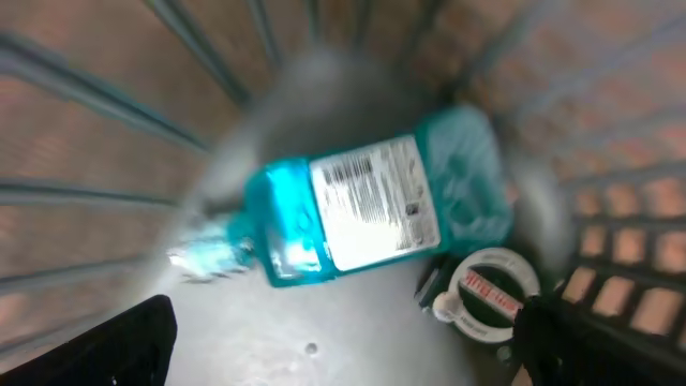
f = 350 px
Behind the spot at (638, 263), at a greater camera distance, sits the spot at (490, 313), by 34 mm.
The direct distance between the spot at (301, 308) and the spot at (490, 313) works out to 116 mm.
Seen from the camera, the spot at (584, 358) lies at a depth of 68 mm.
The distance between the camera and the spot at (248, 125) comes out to 220 mm.
